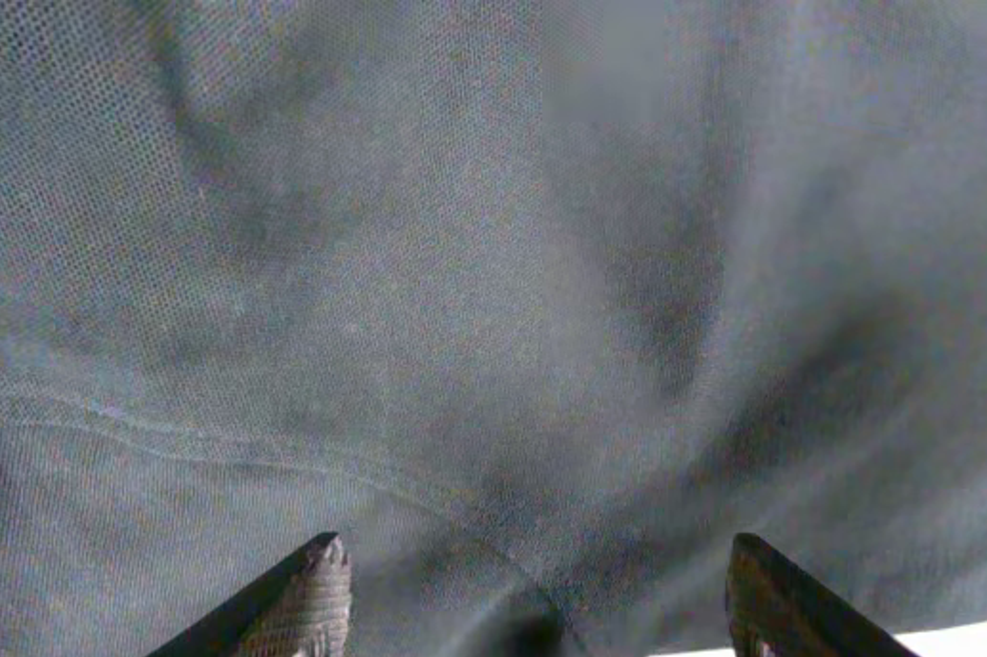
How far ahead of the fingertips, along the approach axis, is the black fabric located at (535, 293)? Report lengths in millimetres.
About 69 mm.
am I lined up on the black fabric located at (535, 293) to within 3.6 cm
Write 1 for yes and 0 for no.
1
